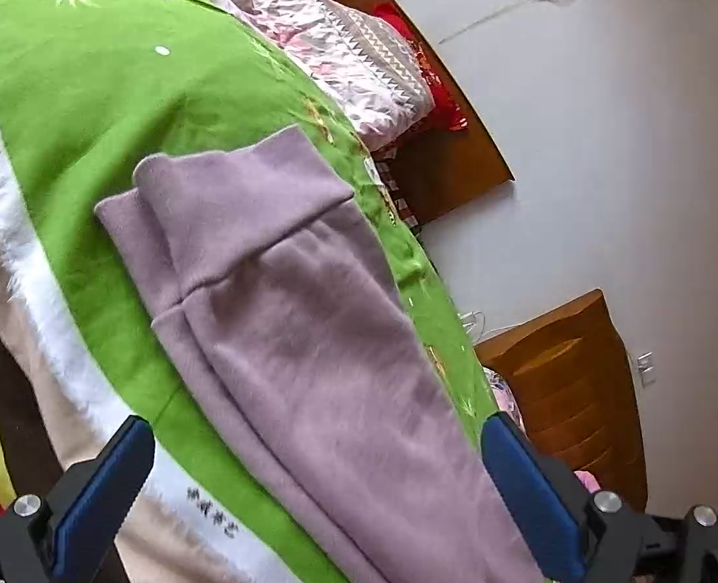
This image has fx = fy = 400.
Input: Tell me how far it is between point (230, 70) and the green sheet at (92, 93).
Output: 12.0 centimeters
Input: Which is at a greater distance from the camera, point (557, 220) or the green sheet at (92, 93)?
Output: point (557, 220)
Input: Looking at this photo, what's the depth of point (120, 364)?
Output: 13.4 centimeters
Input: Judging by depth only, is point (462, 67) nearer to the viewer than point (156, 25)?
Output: no
